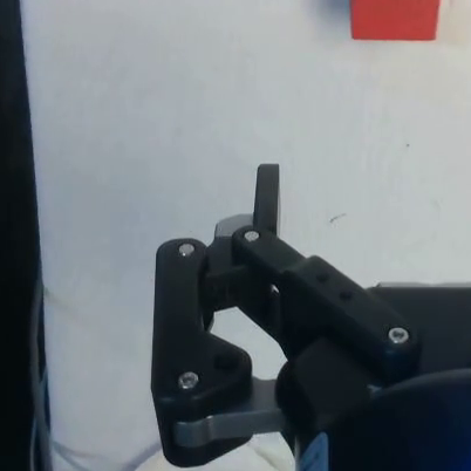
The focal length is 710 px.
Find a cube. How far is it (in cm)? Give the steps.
Pixel: (397, 14)
Edges: (350, 14), (438, 14)
Span in pixels = 438 - 350 = 88 px
True span ≈ 5.0 cm
Distance = focal length × true span / span in pixels = 710 × 5.0 / 88 = 40.3 cm
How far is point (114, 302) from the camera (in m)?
0.623
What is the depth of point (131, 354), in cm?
66.4
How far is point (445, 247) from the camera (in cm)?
57.9
